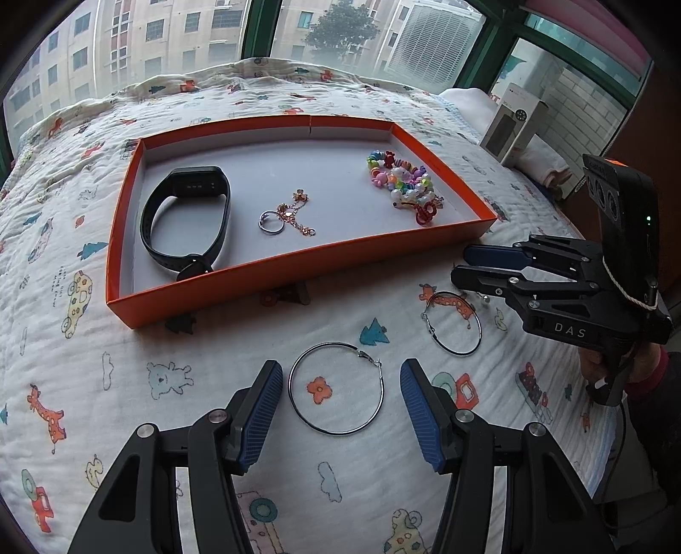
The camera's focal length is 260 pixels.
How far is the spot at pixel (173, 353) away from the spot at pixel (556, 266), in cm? I'd say 26.7 centimetres.
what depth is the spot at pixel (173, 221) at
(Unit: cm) Roughly 15.4 centimetres.
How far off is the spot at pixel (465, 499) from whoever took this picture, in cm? Approximately 4.3 centimetres.
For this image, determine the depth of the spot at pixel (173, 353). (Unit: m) Approximately 0.114 metres.
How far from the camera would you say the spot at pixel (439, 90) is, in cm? Its depth is about 55.6 centimetres.
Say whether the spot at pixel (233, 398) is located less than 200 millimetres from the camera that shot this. yes
